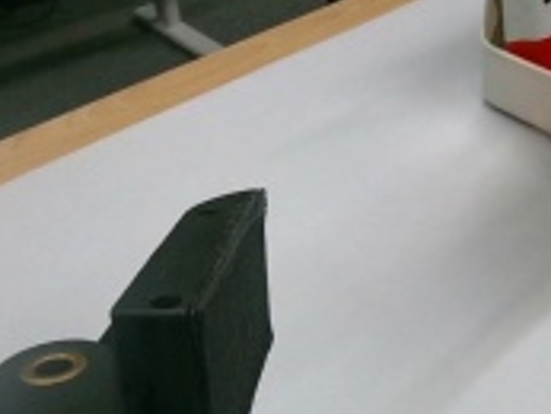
the spot at pixel (278, 288) depth value (mm):
371
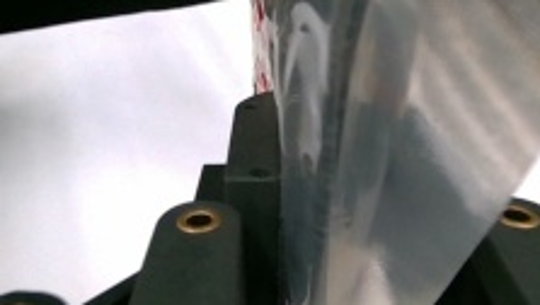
the spot at pixel (32, 260) depth value (mm):
382
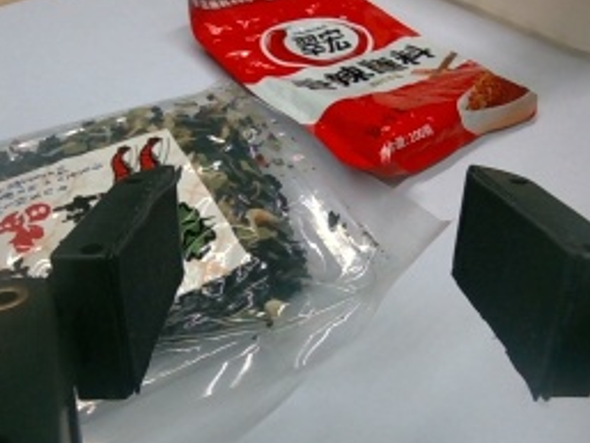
the spot at pixel (471, 196) depth value (mm):
102
